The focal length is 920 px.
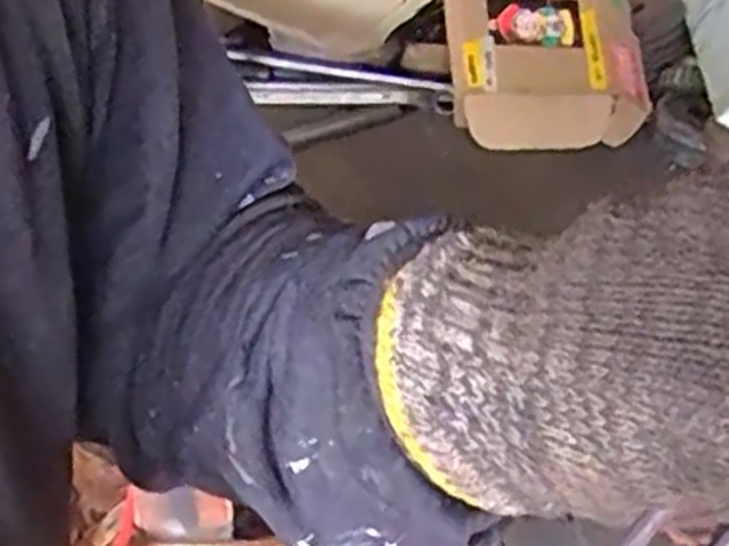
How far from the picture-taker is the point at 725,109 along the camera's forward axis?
1008 mm

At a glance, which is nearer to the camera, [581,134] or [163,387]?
[163,387]

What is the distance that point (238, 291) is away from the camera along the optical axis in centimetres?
29.1

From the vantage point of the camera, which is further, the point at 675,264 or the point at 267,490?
the point at 267,490

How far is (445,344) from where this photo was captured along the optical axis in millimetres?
208

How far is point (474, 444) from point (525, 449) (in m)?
0.022

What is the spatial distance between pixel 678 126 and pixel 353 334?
3.274ft

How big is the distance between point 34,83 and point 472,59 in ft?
3.211

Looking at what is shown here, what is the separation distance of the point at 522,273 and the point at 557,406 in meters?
0.033

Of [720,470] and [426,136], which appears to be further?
[426,136]

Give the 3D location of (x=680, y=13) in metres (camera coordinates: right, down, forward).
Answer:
(0.424, -0.348, 1.220)

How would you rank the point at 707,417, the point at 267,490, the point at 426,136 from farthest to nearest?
the point at 426,136 → the point at 267,490 → the point at 707,417

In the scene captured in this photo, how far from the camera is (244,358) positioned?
0.908 feet

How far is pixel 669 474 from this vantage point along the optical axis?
6.49 inches

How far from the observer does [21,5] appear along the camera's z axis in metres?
0.210

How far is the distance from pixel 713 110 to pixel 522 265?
3.065ft

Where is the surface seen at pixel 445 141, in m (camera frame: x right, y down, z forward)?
(0.107, -0.173, 1.209)

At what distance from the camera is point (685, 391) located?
158mm

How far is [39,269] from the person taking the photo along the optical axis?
0.231 metres

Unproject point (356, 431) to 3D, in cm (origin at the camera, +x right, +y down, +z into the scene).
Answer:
(-0.2, 4.0, 23.5)

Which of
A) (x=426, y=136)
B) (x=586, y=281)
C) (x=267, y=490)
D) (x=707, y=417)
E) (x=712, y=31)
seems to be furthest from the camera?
(x=426, y=136)

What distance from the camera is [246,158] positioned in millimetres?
315

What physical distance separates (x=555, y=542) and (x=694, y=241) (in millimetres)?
968
